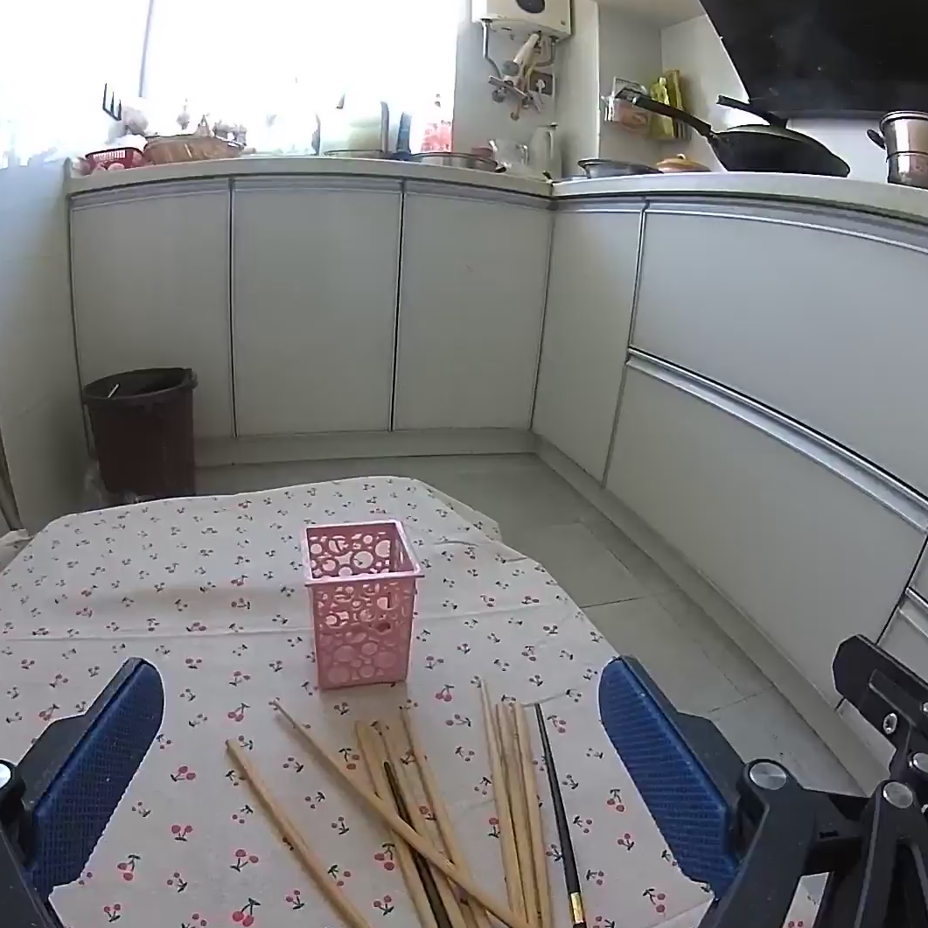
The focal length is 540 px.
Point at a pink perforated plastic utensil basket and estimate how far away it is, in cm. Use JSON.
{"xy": [352, 636], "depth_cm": 37.1}
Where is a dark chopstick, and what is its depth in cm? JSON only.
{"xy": [556, 793], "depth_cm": 30.2}
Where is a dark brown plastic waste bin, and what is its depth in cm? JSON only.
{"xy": [138, 410], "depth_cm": 97.3}
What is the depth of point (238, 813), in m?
0.287
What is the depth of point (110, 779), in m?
0.081
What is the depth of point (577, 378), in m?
1.229
